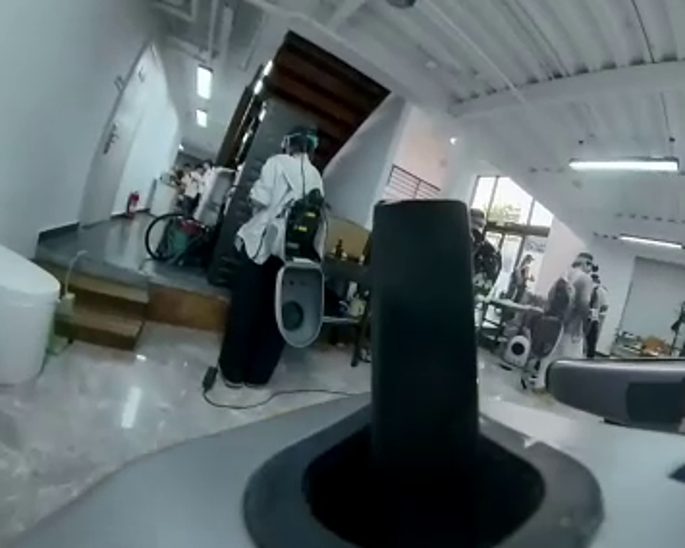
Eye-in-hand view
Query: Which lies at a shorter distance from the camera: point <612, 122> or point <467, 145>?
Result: point <612, 122>
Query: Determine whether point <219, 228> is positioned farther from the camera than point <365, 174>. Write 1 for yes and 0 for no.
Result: 0
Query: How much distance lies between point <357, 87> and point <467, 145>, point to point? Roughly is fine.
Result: approximately 1.4 meters
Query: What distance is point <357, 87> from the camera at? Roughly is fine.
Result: approximately 2.9 meters
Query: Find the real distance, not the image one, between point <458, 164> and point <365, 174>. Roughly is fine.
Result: approximately 1.1 meters
